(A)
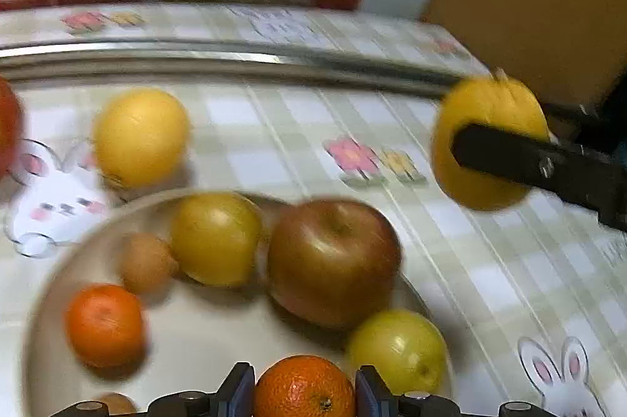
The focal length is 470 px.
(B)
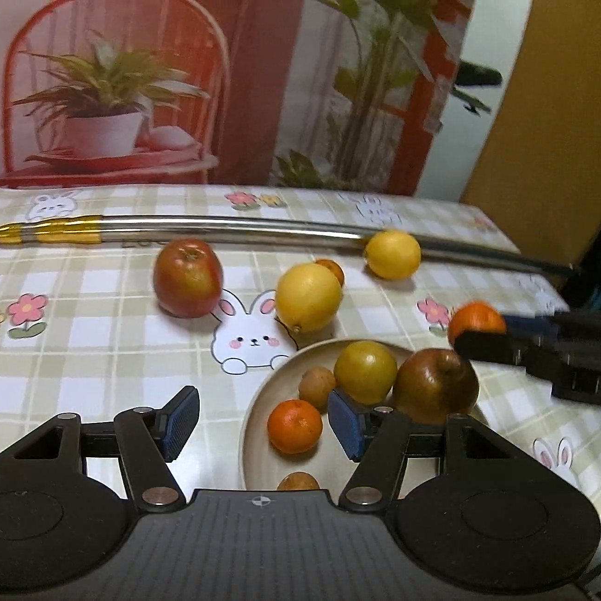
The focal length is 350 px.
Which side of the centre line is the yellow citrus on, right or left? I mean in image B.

right

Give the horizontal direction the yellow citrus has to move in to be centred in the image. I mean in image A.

right

